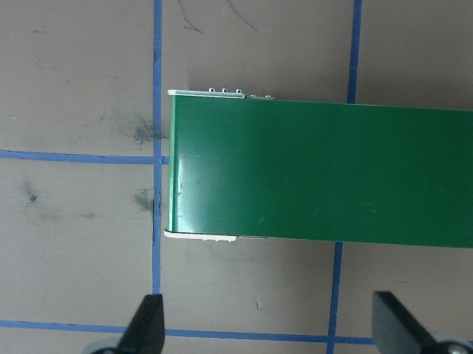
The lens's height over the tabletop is 437mm.
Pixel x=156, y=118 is 0mm above the tabletop.
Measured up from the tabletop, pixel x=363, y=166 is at 70mm.
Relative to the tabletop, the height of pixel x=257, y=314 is 0mm.
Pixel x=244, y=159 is 70mm above the tabletop.
